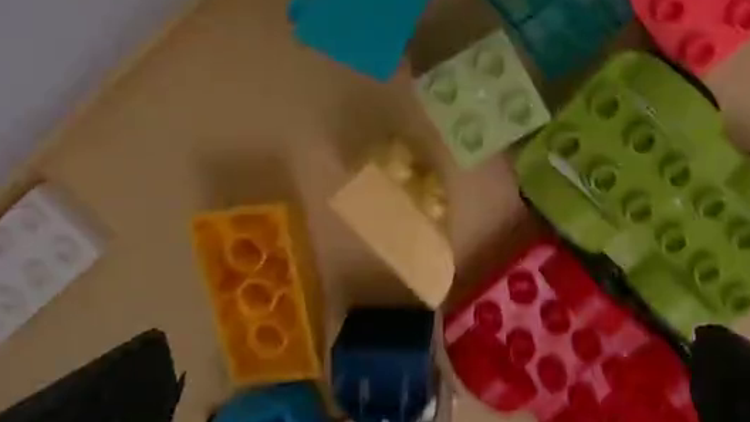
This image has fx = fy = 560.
Sliding the pale green brick at pixel <483, 97> over to the orange-yellow brick at pixel <260, 294> would move it in the image in this vertical direction: down.
In the image, the sideways direction toward the orange-yellow brick at pixel <260, 294> for the gripper is left.
The gripper backs away from the white brick at pixel <27, 262> by moving to the right.
